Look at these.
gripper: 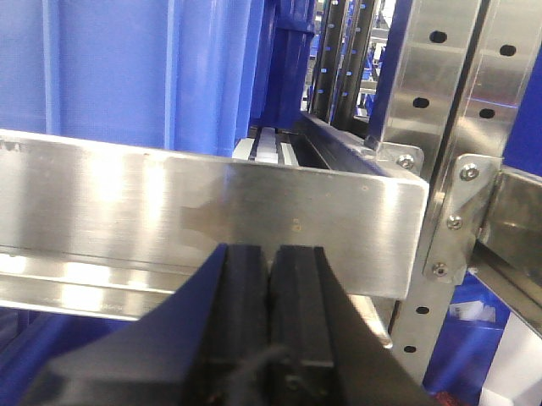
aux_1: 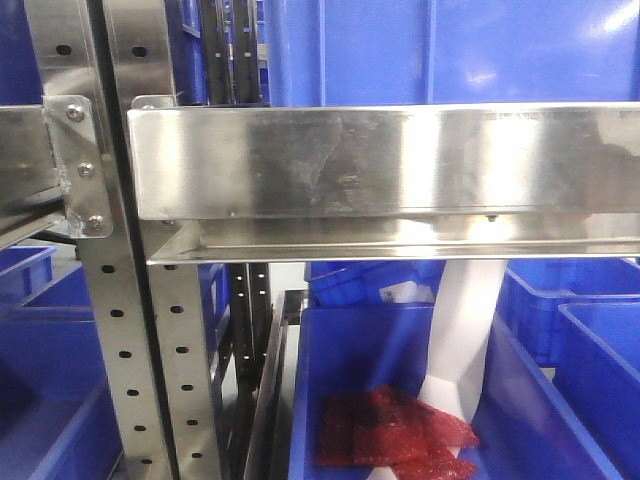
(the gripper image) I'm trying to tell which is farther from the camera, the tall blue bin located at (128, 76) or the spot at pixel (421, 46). The spot at pixel (421, 46).
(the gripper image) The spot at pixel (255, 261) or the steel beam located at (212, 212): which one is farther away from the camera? The steel beam located at (212, 212).
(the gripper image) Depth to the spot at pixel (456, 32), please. 30.2cm.
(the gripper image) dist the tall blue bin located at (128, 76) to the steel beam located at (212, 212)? 8.6cm.
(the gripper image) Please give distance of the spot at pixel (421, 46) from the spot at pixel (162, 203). 21.7cm.
